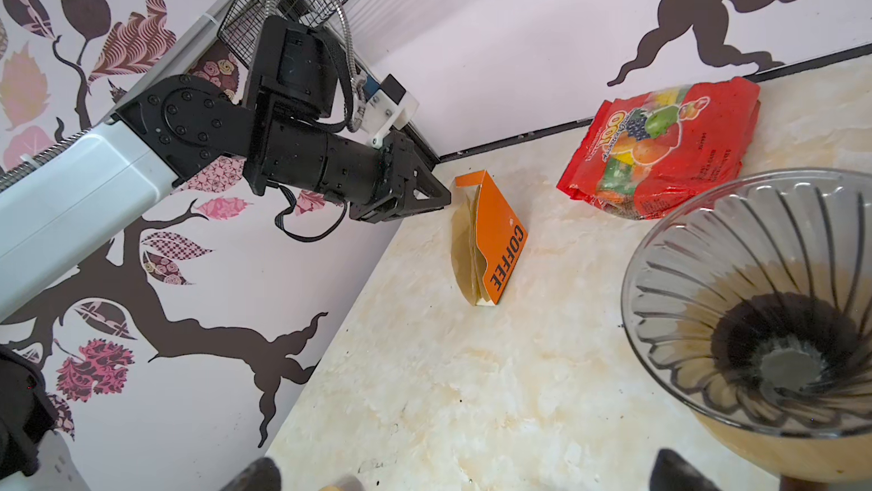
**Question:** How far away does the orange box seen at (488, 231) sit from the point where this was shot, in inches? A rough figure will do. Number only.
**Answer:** 18

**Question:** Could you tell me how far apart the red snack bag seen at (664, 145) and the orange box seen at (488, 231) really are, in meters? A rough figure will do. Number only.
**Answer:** 0.21

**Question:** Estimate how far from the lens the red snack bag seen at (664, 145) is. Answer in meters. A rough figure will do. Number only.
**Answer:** 0.39

